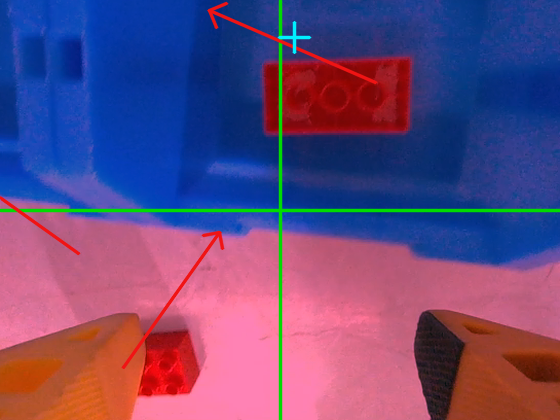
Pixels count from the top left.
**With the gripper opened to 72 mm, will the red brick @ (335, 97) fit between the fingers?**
Yes.

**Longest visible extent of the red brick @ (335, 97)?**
64 mm.

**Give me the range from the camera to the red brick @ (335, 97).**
180 mm.

